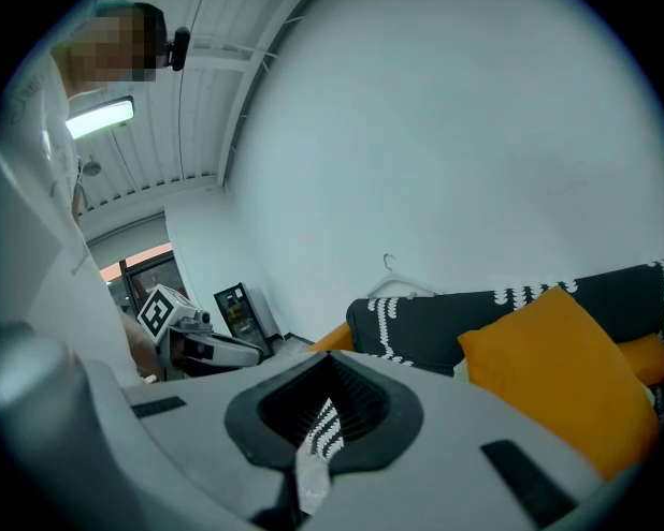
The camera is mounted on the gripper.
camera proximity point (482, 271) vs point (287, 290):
point (482, 271)
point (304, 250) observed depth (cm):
113.5
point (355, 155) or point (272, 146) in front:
point (355, 155)
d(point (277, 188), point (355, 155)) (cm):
72.7
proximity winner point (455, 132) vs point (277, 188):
point (455, 132)
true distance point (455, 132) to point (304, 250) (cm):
103.3
